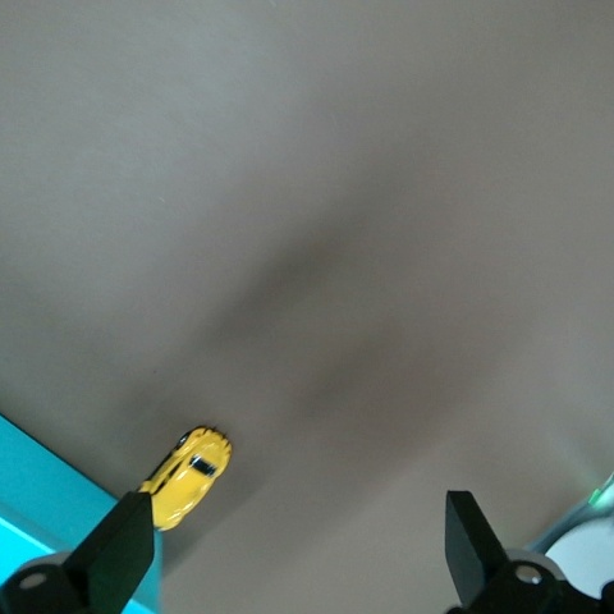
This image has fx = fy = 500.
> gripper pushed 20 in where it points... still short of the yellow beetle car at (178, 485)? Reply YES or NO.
NO.
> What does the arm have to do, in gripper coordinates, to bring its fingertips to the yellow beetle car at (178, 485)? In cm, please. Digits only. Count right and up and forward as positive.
(-12.3, -11.0, 25.4)
